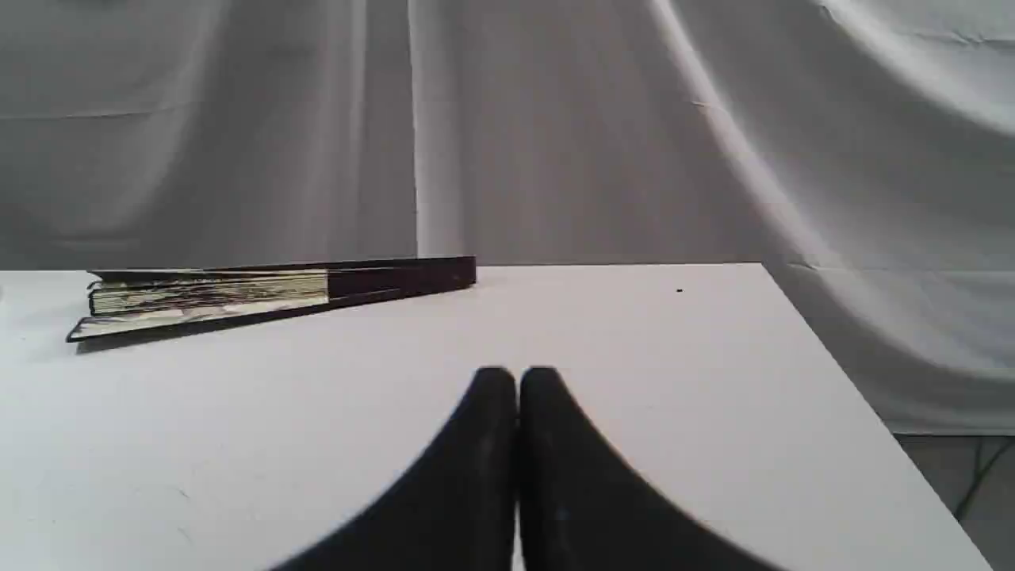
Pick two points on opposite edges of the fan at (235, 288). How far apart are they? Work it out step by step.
Actual span ≈ 32.8 cm
Edge pixels: (89, 306), (475, 261)
Span in pixels = √((475 − 89)² + (306 − 261)²) = 389 px
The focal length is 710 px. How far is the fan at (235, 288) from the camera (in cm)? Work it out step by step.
Distance = focal length × actual span / span in pixels = 710 × 32.8 / 389 = 59.9 cm
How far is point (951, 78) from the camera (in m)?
0.931
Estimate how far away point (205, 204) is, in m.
1.076
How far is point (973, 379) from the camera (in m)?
1.077
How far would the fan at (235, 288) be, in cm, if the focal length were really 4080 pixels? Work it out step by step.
Distance = focal length × actual span / span in pixels = 4080 × 32.8 / 389 = 344.0 cm
